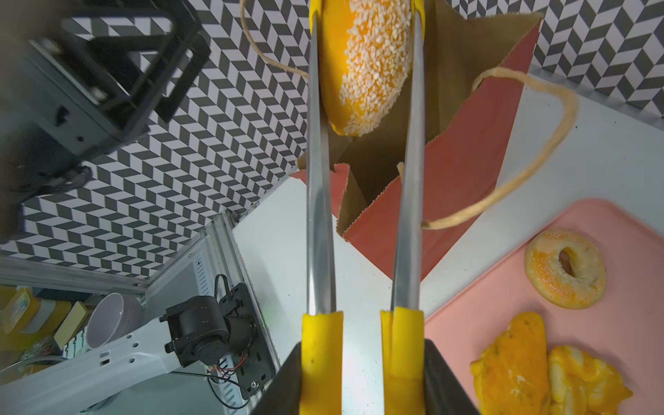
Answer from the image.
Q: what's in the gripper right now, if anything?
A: It's holding a yellow bun-like item covered in white granules.
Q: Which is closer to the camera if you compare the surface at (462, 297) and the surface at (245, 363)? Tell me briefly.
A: The surface at (462, 297), it seems.
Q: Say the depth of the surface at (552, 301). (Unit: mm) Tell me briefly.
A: 309 mm, roughly.
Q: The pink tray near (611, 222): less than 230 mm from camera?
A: No
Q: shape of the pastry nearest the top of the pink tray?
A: Ring with a center hole
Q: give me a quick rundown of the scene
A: A gripper with yellow-tipped fingers is over an open red-brown bag with rope handles on a white table. A pink tray with bread-like items sits to the right, and another robot arm is visible at lower left. The background has a black, white and grey geometric pattern.
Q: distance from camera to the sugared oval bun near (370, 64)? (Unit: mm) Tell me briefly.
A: It's roughly 110 mm from the lens.
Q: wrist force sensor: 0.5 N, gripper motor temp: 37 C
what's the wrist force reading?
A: 0.5 N
